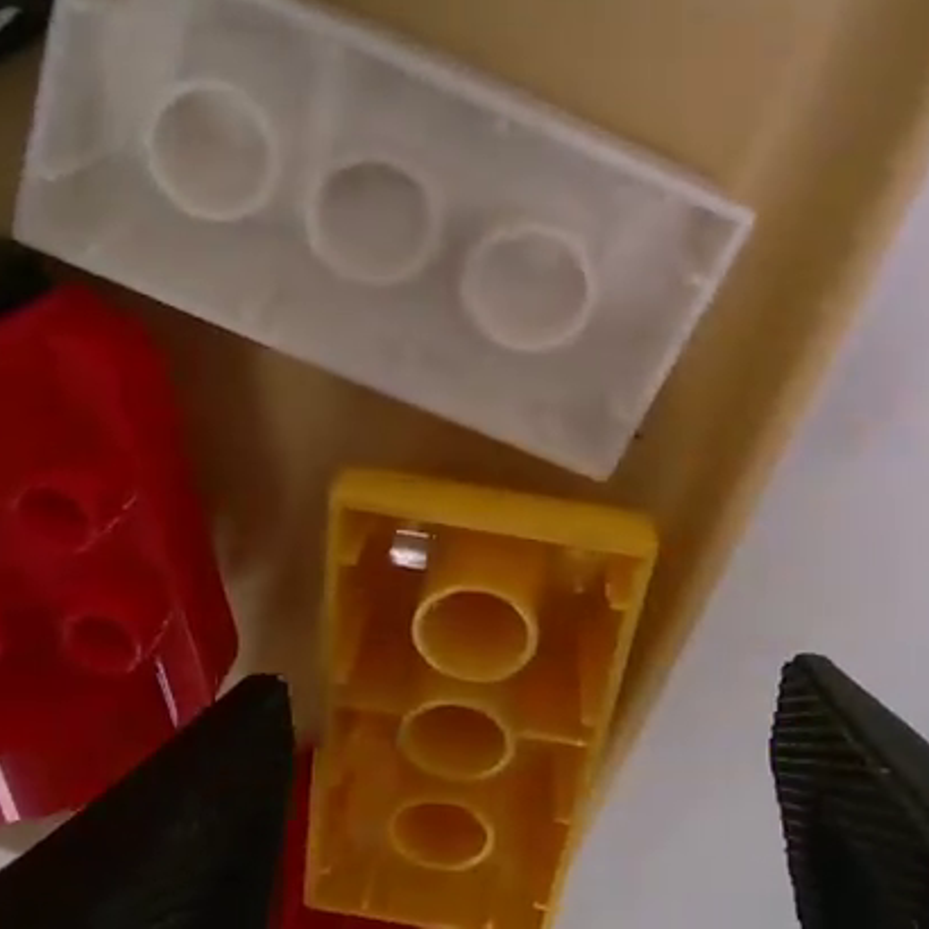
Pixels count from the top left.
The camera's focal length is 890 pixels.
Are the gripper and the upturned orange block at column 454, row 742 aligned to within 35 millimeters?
yep
